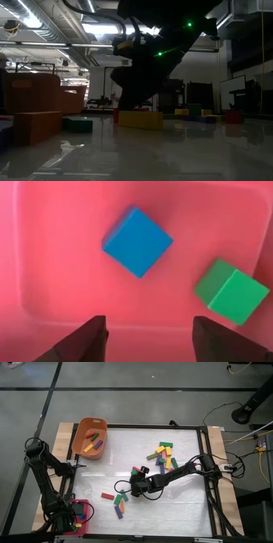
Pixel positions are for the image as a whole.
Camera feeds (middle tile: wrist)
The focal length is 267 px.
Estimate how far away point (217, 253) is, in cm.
19.3
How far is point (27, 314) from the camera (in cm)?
20.1
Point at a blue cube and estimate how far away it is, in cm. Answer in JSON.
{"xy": [137, 241], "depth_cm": 15.6}
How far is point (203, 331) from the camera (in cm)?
9.0
